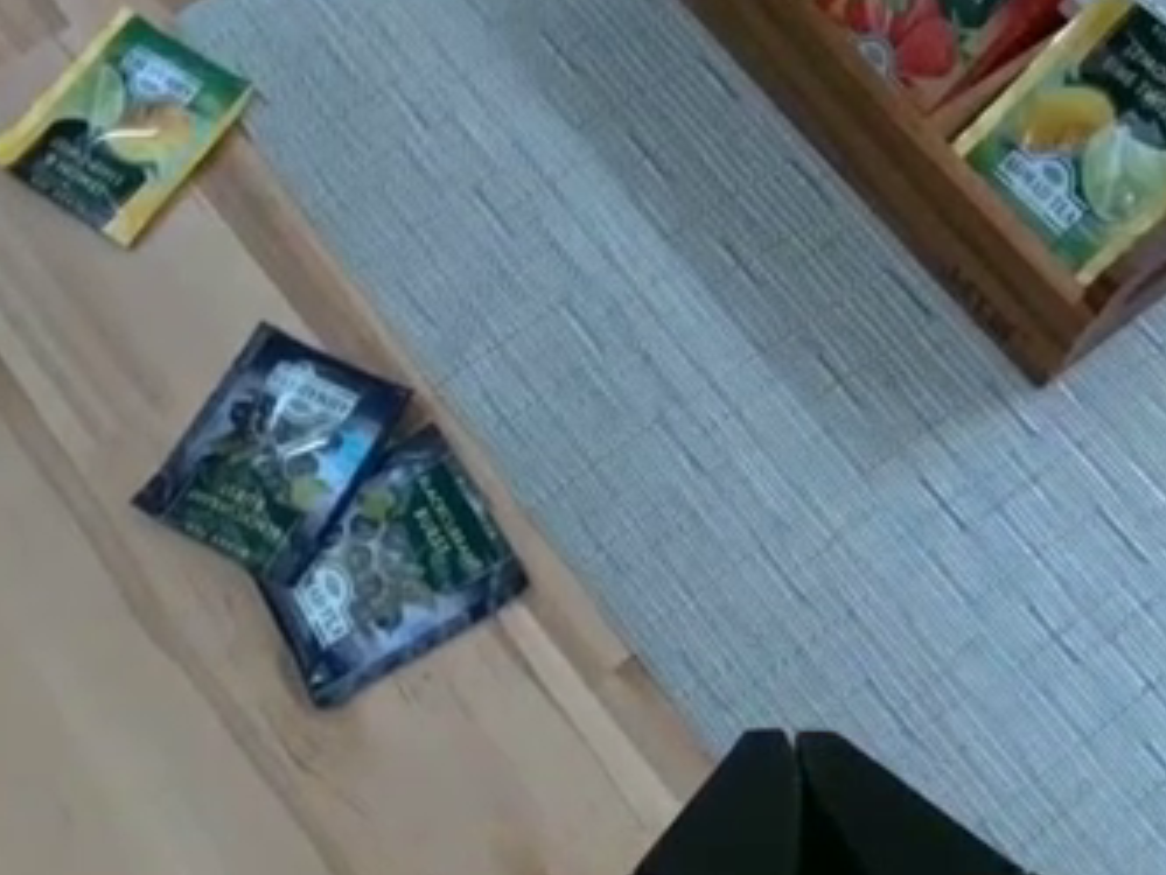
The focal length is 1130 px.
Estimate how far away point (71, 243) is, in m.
0.393
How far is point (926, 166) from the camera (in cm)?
36.2
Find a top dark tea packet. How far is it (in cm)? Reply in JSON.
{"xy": [285, 435], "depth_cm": 37.1}
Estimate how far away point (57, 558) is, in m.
0.362
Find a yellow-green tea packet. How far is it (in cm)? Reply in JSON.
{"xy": [138, 110], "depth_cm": 40.5}
